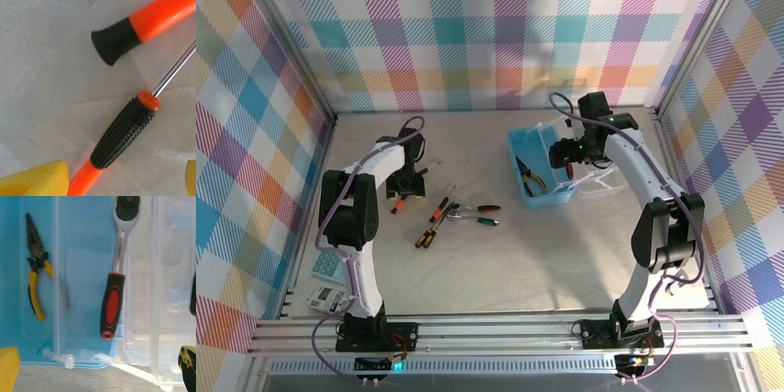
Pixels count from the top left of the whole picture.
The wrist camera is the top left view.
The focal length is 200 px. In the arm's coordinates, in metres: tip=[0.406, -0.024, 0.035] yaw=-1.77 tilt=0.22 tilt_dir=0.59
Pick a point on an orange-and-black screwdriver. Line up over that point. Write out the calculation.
Orange-and-black screwdriver: pixel (120, 136)
Going straight down, the gripper lands at: (131, 152)
Error right in the image ≈ -0.003 m
Error up in the image ≈ 0.016 m
Image right, in the arm's axes = (cos(yaw), sin(yaw)) = (cos(-1.77), sin(-1.77)) = (-0.198, -0.980)
Image up, in the arm's axes = (-sin(yaw), cos(yaw)) = (0.980, -0.198)
Move = error right * image right + error up * image up = -0.003 * (-0.198, -0.980) + 0.016 * (0.980, -0.198) = (0.016, 0.000) m
Goal = tip + move = (0.406, -0.024) + (0.016, 0.000) = (0.422, -0.024) m
Length of the move = sqrt(0.016^2 + 0.000^2) = 0.016 m
Lined up already (within 0.02 m)? 0.016 < 0.02, so yes
